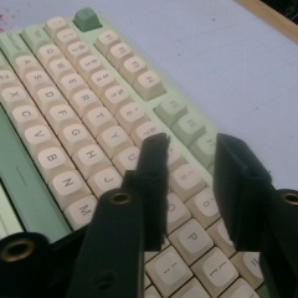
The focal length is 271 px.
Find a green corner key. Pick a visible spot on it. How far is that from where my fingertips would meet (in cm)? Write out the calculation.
Where the fingertips would meet: at (191, 164), depth ≈ 11.2 cm
Green corner key: at (87, 19), depth ≈ 22.7 cm
Forward = object depth − fingertip depth = 22.7 − 11.2 = 11.5 cm
Right of the fingertips ≈ -7.8 cm
Down from the fingertips ≈ -11.6 cm
Straight-line distance = √(forward² + right² + down²) = √(11.5² + (-7.8)² + (-11.6)²) = 18.1 cm
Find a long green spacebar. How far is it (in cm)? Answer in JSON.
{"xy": [9, 168], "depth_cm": 14.4}
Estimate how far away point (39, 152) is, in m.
0.153
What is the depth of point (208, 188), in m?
0.152
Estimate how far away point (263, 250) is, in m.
0.077
